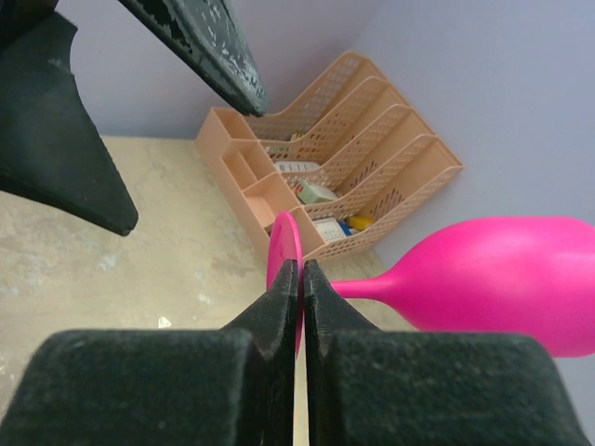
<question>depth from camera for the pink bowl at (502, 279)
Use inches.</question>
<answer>The camera is 6.6in from the pink bowl at (502, 279).</answer>
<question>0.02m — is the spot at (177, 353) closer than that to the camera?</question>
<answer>no</answer>
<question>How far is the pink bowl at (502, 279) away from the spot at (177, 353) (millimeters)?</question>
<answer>Around 171mm.</answer>
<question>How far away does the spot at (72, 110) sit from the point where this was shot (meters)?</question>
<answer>About 0.162m.</answer>
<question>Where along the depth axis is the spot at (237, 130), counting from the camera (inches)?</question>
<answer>28.0in, roughly.</answer>
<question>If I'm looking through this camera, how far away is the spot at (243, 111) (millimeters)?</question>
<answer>I'd say 112mm.</answer>
